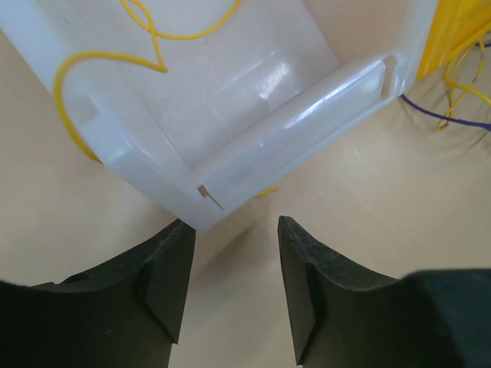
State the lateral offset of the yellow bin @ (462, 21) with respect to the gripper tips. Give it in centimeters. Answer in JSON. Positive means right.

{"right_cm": 9.9}

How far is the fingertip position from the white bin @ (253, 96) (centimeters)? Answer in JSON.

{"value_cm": 6.7}

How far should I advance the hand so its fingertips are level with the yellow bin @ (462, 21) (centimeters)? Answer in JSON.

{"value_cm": 5.5}

